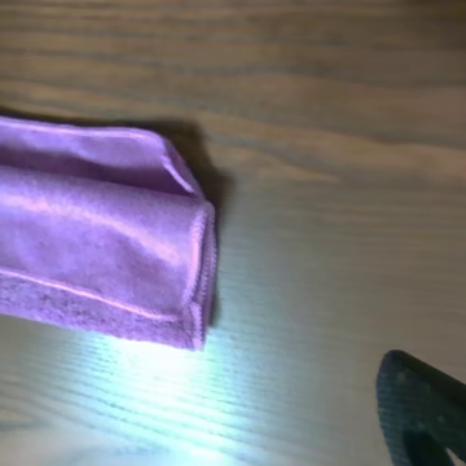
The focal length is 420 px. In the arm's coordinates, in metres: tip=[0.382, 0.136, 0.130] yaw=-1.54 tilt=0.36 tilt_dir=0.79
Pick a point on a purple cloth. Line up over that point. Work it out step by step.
Purple cloth: pixel (30, 220)
Going straight down, the gripper lands at: (244, 253)
Gap right in the image ≈ -0.130 m
Gap up in the image ≈ 0.014 m
Image right, in the arm's axes = (cos(yaw), sin(yaw)) = (cos(-1.54), sin(-1.54)) = (0.031, -1.000)
Image up, in the arm's axes = (-sin(yaw), cos(yaw)) = (1.000, 0.031)
Move = gap right * image right + gap up * image up = -0.130 * (0.031, -1.000) + 0.014 * (1.000, 0.031) = (0.010, 0.130) m
New position = tip + move = (0.382, 0.136) + (0.010, 0.130) = (0.392, 0.266) m
Length of the move = sqrt(0.010^2 + 0.130^2) = 0.130 m
Lined up already (within 0.02 m)? 0.130 >= 0.02, so no
